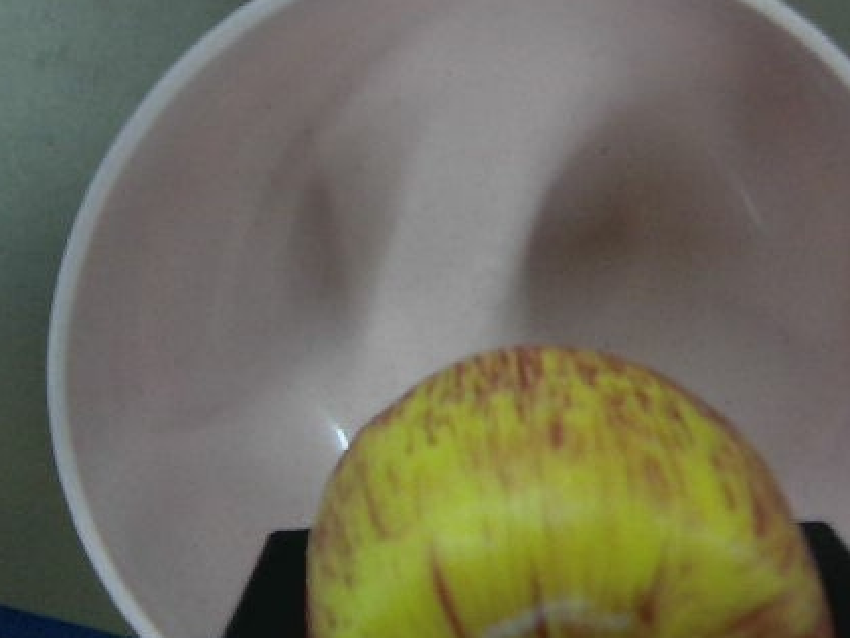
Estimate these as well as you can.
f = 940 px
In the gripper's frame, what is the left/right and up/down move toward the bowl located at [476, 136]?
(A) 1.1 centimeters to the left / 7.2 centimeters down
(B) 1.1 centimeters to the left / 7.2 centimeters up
B
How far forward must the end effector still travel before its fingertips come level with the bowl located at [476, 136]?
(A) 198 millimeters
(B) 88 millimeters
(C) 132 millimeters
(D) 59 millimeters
D
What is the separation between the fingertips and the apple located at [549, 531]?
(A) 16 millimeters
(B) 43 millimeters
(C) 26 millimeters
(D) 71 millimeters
B
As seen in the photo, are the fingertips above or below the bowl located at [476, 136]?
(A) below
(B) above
A
